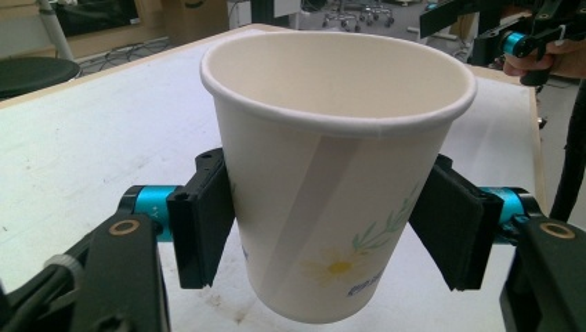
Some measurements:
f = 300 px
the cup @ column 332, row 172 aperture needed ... 56 mm.
